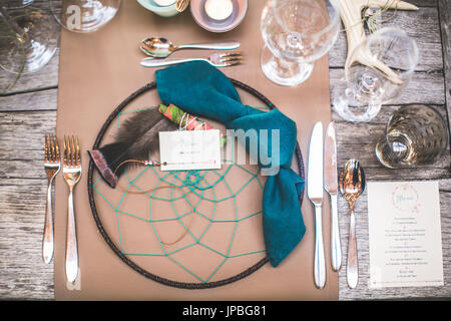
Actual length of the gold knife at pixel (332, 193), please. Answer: Maybe 0.205 m.
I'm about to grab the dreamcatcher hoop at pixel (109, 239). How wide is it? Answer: Probably around 0.297 m.
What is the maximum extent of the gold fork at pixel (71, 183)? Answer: I'd say 0.204 m.
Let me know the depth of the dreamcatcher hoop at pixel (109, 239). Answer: Somewhere near 0.635 m.
